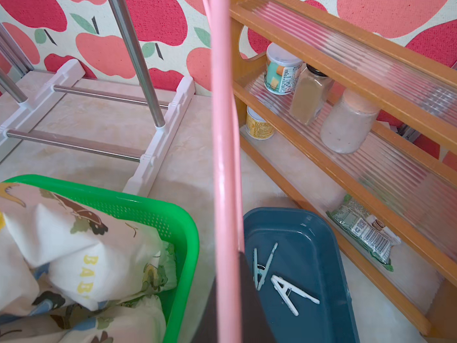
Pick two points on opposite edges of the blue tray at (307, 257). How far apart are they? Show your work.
Physical size ~ 13.4 cm
Edges: (262, 286), (342, 266)
Size in pixels = sqrt((342 - 262)**2 + (286 - 266)**2) = 82 px
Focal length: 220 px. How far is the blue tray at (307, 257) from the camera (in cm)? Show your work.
Depth = focal length * physical size / size in pixels = 220 * 13.4 / 82 = 36.0 cm
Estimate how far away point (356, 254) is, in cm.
38.2
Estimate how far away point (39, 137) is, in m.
0.53
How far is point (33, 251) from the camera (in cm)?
16.8
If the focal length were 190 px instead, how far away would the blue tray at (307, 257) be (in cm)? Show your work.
Depth = focal length * physical size / size in pixels = 190 * 13.4 / 82 = 31.0 cm
